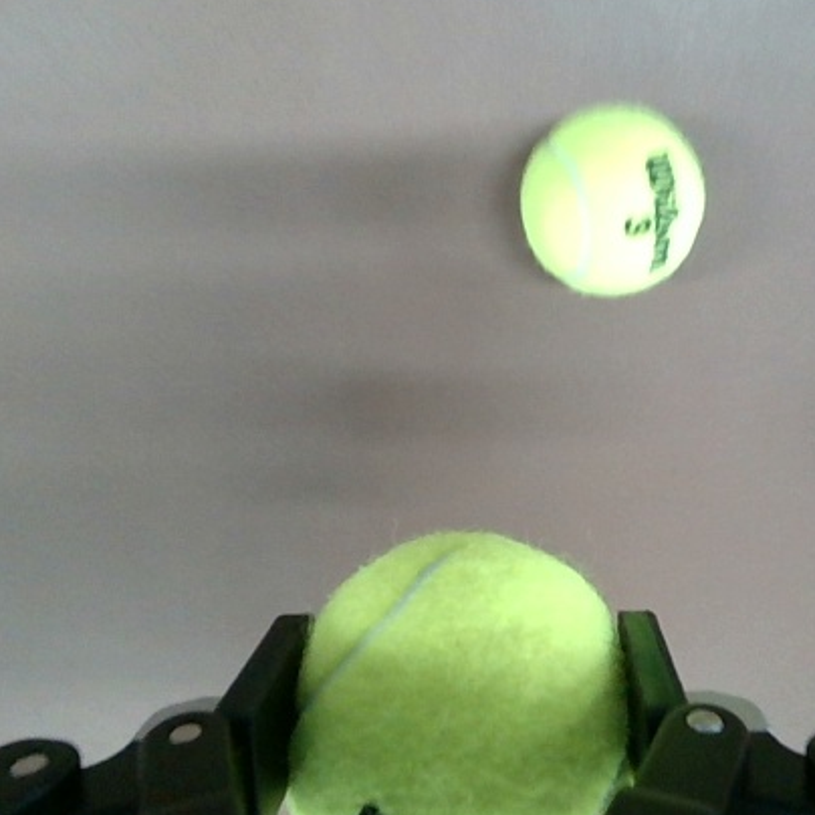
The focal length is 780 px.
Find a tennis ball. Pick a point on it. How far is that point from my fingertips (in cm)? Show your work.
Where the fingertips would meet: pixel (465, 644), depth ≈ 16.4 cm
Tennis ball: pixel (460, 684), depth ≈ 12.0 cm
Ahead = object depth - fingertip depth = 12.0 - 16.4 = -4.4 cm
Right of the fingertips ≈ 0.2 cm
Down from the fingertips ≈ -1.0 cm
Straight-line distance = sqrt(ahead^2 + right^2 + down^2) = sqrt((-4.4)^2 + 0.2^2 + (-1.0)^2) = 4.5 cm
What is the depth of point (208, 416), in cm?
36.6
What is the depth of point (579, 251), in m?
0.273
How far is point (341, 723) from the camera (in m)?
0.122
